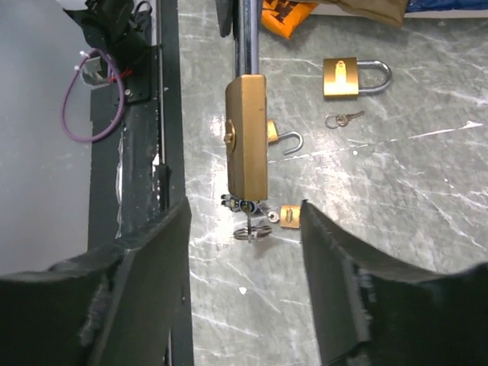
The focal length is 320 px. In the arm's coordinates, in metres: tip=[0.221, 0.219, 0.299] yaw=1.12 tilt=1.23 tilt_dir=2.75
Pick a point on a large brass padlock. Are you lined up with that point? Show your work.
Large brass padlock: pixel (246, 137)
Spot straight below the gripper: (243, 210)
Offset right in the image: about 0.010 m
Offset up in the image: about 0.016 m
Image right, in the arm's axes = (cos(yaw), sin(yaw)) = (cos(1.12), sin(1.12)) = (0.436, 0.900)
Image up, in the arm's axes = (-sin(yaw), cos(yaw)) = (-0.900, 0.436)
Move = offset right * image right + offset up * image up = 0.010 * (0.436, 0.900) + 0.016 * (-0.900, 0.436) = (-0.010, 0.016) m
Target = tip + move = (0.221, 0.219) + (-0.010, 0.016) = (0.211, 0.235) m
Distance to move = sqrt((-0.010)^2 + 0.016^2) = 0.019 m
Lined up (within 0.02 m)? 0.019 < 0.02, so yes
